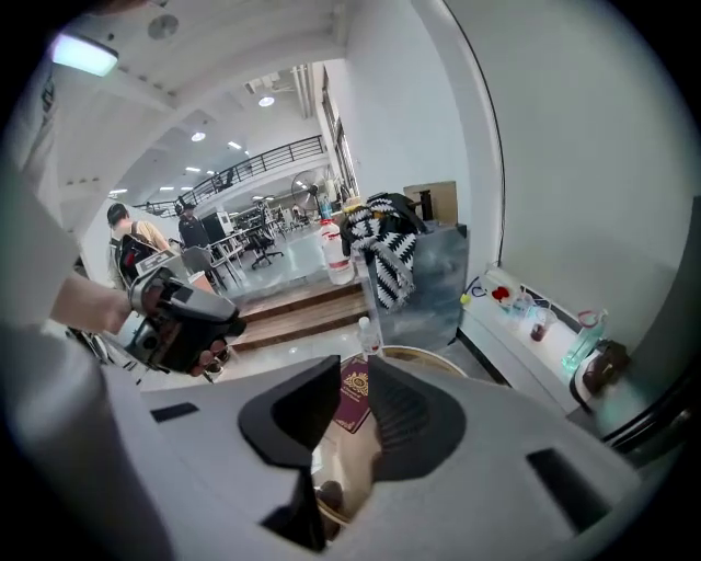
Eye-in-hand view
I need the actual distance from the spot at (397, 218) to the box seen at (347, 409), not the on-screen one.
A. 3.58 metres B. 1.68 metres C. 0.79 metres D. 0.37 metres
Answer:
C. 0.79 metres
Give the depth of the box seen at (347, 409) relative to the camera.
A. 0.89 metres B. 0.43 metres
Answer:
B. 0.43 metres
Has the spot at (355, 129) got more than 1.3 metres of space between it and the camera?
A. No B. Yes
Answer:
B. Yes
